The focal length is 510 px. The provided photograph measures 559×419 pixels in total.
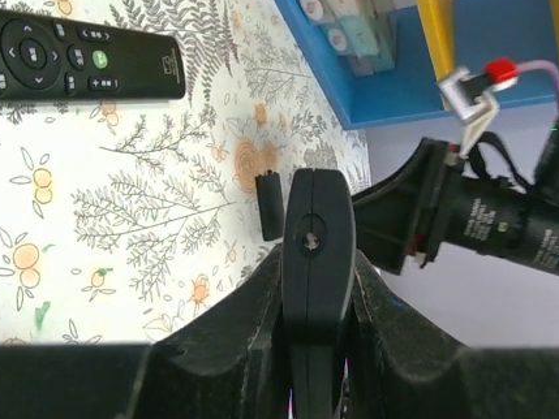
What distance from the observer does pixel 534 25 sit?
59.4cm

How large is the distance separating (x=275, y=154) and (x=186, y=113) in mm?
134

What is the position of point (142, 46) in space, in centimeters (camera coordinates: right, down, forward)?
(-7.7, -9.2, 29.2)

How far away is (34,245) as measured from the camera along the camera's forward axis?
238 mm

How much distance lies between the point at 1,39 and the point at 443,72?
0.440 metres

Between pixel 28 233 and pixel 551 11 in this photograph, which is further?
pixel 551 11

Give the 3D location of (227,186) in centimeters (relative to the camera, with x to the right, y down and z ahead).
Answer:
(-3.9, -1.7, 39.0)

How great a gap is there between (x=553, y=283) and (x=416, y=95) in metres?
0.348

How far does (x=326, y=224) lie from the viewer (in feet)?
0.311

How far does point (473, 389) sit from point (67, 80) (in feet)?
0.813

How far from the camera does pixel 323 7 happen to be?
51.3cm

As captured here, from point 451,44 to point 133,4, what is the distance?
1.422 ft

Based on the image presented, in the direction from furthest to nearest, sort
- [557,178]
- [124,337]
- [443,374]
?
[557,178] → [124,337] → [443,374]

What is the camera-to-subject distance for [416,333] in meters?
0.082

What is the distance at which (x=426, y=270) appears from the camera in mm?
781

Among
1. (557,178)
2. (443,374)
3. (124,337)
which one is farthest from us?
(557,178)

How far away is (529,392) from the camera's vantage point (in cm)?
3.1

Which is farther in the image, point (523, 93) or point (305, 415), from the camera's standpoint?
point (523, 93)

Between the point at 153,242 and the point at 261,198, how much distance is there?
0.140m

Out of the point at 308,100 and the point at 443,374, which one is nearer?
the point at 443,374

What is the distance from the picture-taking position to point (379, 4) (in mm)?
595

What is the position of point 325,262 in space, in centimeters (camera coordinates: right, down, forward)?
(0.8, 0.9, 9.1)

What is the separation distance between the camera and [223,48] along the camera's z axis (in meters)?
0.400
